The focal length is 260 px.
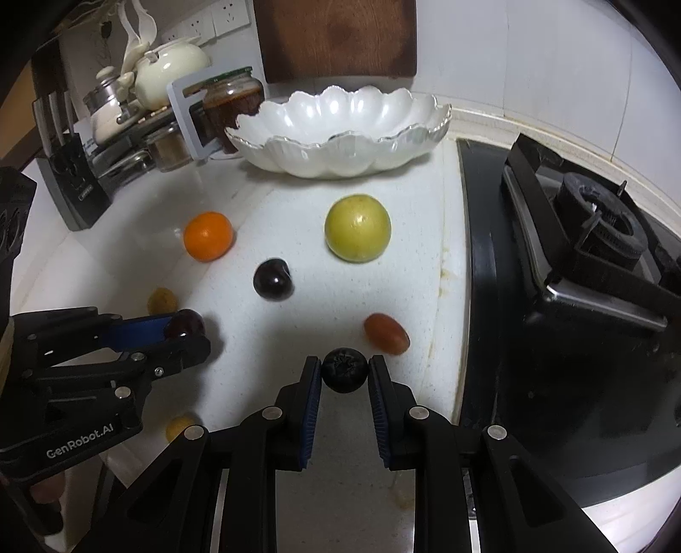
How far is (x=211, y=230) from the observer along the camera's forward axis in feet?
0.629

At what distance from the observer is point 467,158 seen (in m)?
0.284

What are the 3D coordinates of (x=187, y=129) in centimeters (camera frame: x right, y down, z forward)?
(-24.7, -25.7, 29.7)

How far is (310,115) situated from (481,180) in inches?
11.16

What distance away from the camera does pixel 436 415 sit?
2.95 inches

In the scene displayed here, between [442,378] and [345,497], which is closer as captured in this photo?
[345,497]

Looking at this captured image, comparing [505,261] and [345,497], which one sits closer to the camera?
[345,497]

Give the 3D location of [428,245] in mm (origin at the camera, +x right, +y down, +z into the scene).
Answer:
(67, -38, 198)

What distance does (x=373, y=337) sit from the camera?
0.487ft

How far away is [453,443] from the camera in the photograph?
6.1 cm

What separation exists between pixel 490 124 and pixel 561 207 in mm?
247

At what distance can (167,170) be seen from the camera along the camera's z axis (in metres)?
0.390

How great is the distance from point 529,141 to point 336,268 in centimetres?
26.1

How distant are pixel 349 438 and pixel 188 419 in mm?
95

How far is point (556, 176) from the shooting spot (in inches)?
9.01

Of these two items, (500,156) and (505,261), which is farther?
(500,156)

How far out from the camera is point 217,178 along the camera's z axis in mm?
321
